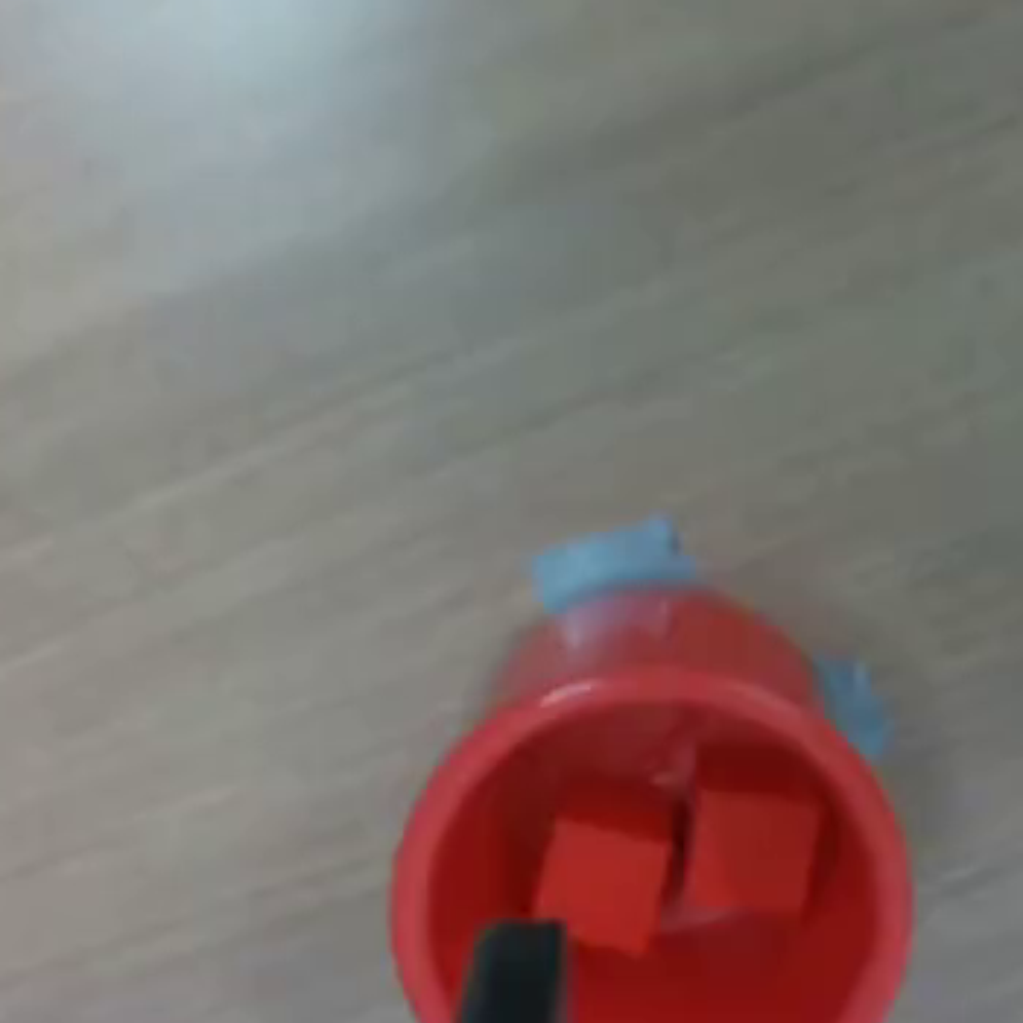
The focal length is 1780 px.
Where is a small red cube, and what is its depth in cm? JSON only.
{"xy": [612, 828], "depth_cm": 37.7}
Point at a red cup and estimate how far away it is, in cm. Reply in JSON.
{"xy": [621, 682], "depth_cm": 32.1}
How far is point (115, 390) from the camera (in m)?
0.380
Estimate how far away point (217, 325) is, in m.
0.377
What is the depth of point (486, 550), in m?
0.390
